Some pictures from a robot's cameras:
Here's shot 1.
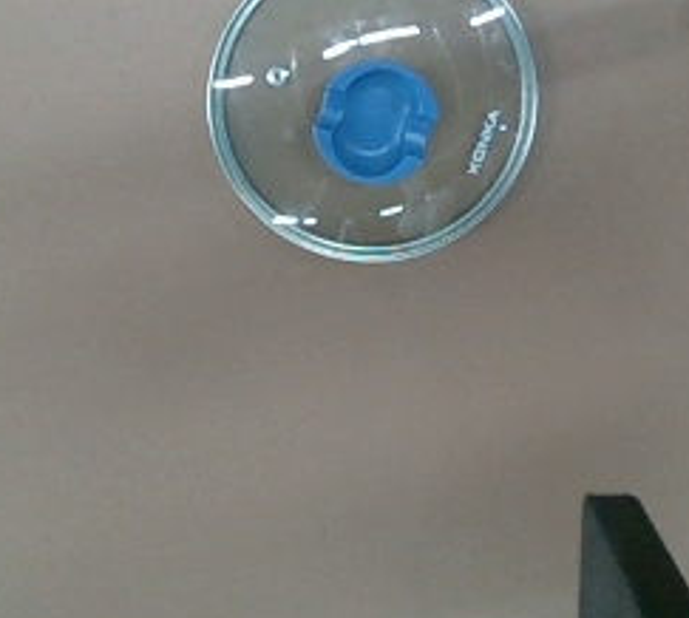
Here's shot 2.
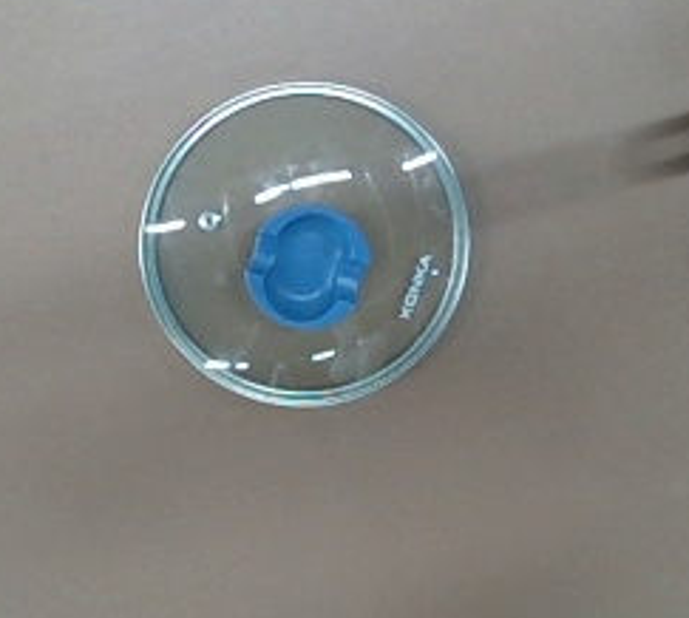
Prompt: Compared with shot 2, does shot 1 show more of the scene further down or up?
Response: down

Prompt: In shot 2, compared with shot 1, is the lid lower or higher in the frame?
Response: lower

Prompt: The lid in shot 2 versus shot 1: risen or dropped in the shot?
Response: dropped

